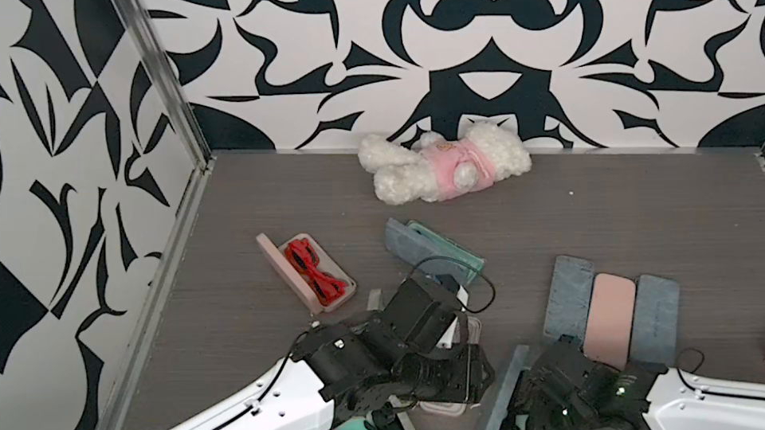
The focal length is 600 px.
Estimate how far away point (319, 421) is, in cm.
51.3
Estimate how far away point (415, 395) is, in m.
0.64
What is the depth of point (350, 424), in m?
0.55
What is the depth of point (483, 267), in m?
1.04
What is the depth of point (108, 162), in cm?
96.9
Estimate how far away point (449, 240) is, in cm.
107.0
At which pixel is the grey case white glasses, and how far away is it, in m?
(572, 276), 1.005 m
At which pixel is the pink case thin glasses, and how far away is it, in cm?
(608, 336), 94.2 cm
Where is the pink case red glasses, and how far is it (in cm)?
(301, 259), 102.9 cm
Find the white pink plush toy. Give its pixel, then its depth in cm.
(436, 166), 107.9 cm
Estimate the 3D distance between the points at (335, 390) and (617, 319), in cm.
56.7
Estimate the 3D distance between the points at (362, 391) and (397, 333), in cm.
7.5
